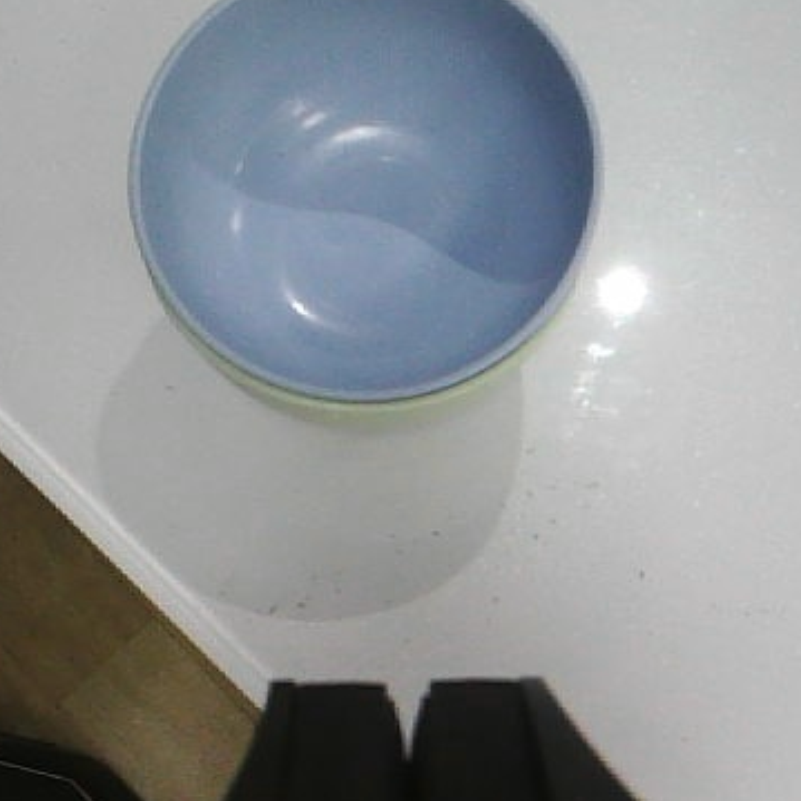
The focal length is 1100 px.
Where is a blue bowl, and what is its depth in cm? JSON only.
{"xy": [362, 146], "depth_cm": 37.1}
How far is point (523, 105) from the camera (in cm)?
34.2
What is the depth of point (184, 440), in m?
0.366
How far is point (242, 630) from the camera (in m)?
0.342
